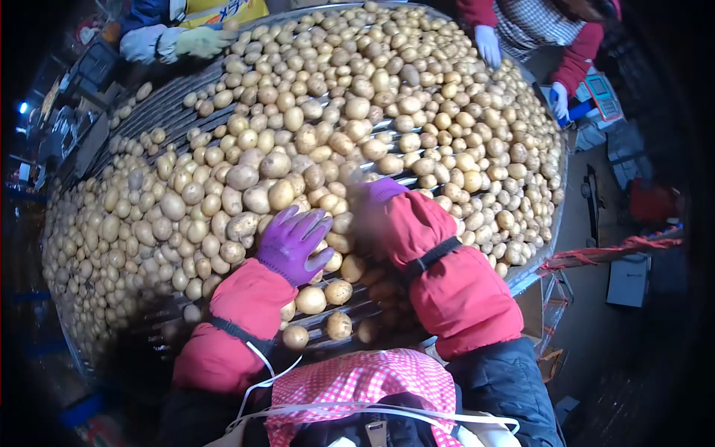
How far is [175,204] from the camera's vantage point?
1.103 ft

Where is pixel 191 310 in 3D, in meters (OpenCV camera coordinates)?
(-0.352, 0.179, 0.385)

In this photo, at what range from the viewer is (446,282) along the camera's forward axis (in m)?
0.257

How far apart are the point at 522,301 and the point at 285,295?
22.00 inches

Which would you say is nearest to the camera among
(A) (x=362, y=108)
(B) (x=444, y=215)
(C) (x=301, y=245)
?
(B) (x=444, y=215)

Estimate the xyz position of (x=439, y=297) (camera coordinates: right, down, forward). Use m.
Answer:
(0.106, 0.085, 0.260)

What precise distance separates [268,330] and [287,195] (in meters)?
0.223

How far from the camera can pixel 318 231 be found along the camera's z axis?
0.359m

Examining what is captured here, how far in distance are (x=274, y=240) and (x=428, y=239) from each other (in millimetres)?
228

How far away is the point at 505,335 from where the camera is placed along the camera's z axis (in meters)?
0.207

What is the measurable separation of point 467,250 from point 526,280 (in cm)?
36.7

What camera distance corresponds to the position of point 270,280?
1.047ft

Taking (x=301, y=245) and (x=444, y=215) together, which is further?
(x=301, y=245)

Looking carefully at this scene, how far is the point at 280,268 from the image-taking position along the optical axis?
1.117 feet

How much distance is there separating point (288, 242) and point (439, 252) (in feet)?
0.717

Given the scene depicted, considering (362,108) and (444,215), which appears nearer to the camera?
(444,215)

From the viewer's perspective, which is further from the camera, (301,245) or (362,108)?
(362,108)

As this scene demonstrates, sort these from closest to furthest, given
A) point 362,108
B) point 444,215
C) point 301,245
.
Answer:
point 444,215 < point 301,245 < point 362,108

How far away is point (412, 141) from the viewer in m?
0.476

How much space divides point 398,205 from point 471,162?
11.60 inches

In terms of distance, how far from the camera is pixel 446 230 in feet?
0.967

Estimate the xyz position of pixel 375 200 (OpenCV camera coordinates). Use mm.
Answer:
(35, -45, 373)

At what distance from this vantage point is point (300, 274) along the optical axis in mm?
357
